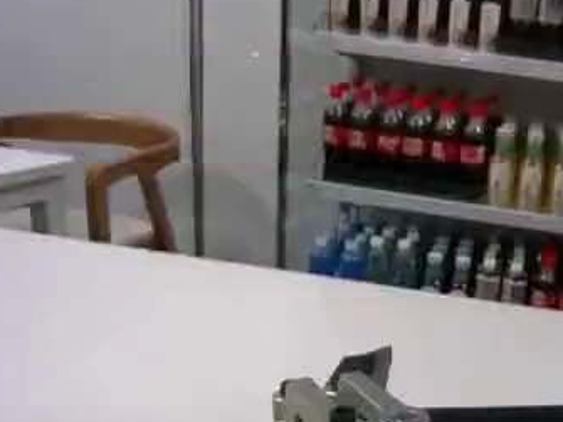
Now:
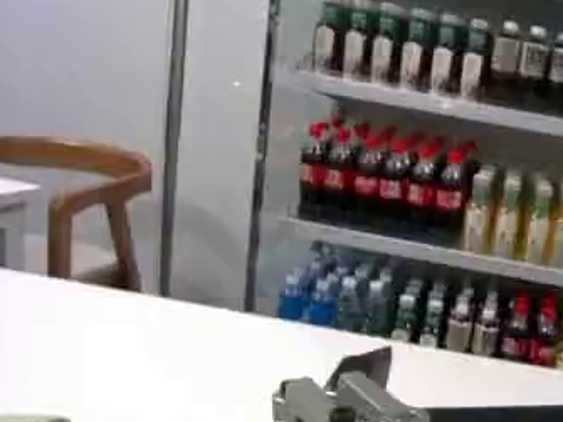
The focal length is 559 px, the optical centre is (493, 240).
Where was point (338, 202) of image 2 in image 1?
[362, 162]
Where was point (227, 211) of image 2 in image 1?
[255, 176]
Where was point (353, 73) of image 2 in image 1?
[370, 30]
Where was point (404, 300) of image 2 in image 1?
[432, 257]
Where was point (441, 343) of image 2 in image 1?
[470, 297]
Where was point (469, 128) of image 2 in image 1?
[491, 81]
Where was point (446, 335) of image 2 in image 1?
[474, 290]
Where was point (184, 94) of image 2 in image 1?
[204, 62]
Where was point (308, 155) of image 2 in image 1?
[330, 117]
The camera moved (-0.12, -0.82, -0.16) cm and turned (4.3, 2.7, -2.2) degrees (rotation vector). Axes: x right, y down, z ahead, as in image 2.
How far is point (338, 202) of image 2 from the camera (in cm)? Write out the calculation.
In image 1: (362, 162)
Lens distortion: small
Without the rotation = (362, 162) rotated by (-4.3, -2.7, 2.2) degrees = (337, 198)
Shift in y = 198 − 202 = -4 px, too small to triangulate
Depth ≈ 140.6 cm
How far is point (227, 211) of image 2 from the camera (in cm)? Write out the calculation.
In image 1: (255, 176)
Lens distortion: small
Without the rotation = (255, 176) rotated by (-4.3, -2.7, 2.2) degrees = (227, 208)
Shift in y = 208 − 211 = -3 px, too small to triangulate
Depth ≈ 200.0 cm
